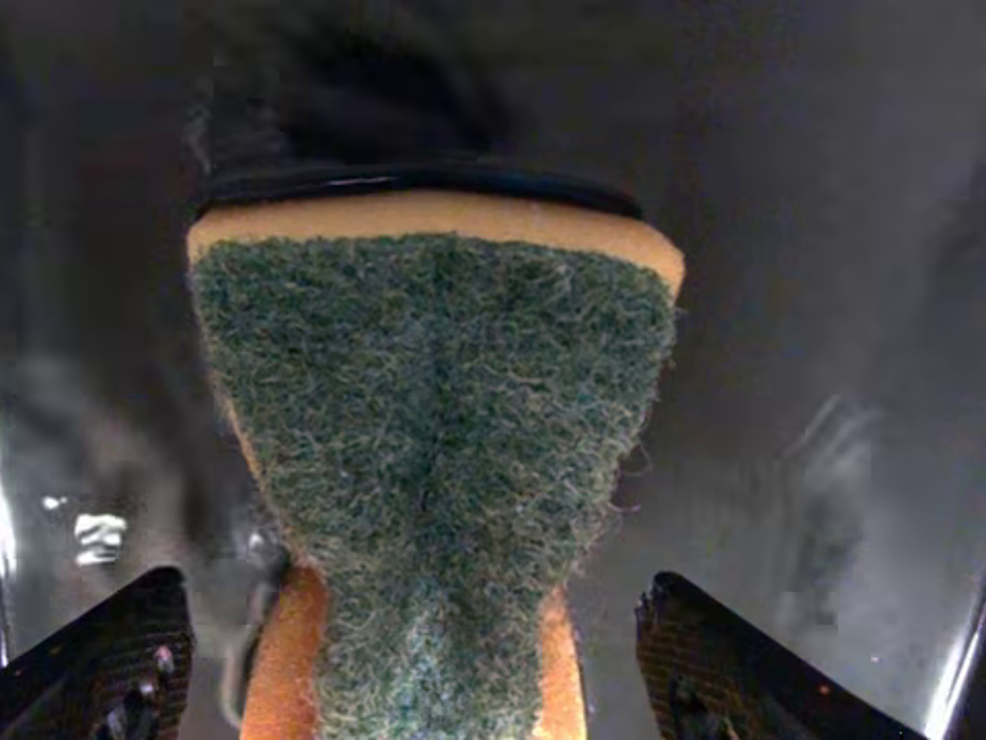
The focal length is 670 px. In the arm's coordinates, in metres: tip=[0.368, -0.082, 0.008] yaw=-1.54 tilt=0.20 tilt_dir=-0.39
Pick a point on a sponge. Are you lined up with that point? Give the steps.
Sponge: at (432, 453)
Going straight down, the gripper lands at: (409, 606)
Gap right in the image ≈ 0.003 m
Gap up in the image ≈ 0.025 m
Image right, in the arm's axes = (cos(yaw), sin(yaw)) = (cos(-1.54), sin(-1.54)) = (0.031, -1.000)
Image up, in the arm's axes = (-sin(yaw), cos(yaw)) = (1.000, 0.031)
Move = gap right × image right + gap up × image up = 0.003 × (0.031, -1.000) + 0.025 × (1.000, 0.031) = (0.025, -0.002) m
Target = tip + move = (0.368, -0.082) + (0.025, -0.002) = (0.393, -0.084) m
Length of the move = √(0.025² + (-0.002)²) = 0.025 m
Lined up (within 0.02 m)? 0.025 ≥ 0.02, so no
